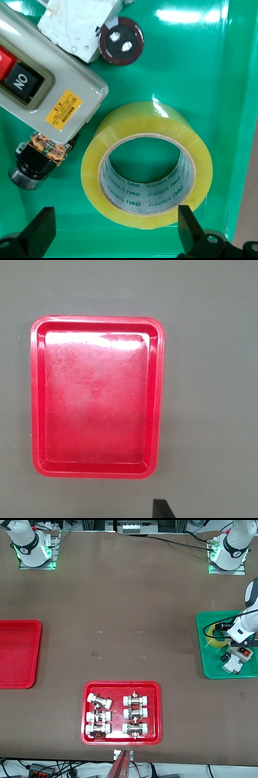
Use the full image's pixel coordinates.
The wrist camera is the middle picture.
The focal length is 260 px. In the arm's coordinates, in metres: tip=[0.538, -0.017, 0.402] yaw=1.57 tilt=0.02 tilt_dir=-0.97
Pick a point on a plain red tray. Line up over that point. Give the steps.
Plain red tray: pixel (97, 398)
Spot straight below the gripper: (92, 413)
Offset right in the image ≈ 0.012 m
Offset up in the image ≈ 0.032 m
Image right, in the arm's axes = (cos(yaw), sin(yaw)) = (cos(1.57), sin(1.57)) = (0.001, 1.000)
Image up, in the arm's axes = (-sin(yaw), cos(yaw)) = (-1.000, 0.001)
Move = offset right × image right + offset up × image up = 0.012 × (0.001, 1.000) + 0.032 × (-1.000, 0.001) = (-0.032, 0.012) m
New position = tip + move = (0.538, -0.017) + (-0.032, 0.012) = (0.506, -0.005) m
Distance to move = √((-0.032)² + 0.012²) = 0.034 m
Already lined up (within 0.02 m)? 0.034 ≥ 0.02, so no
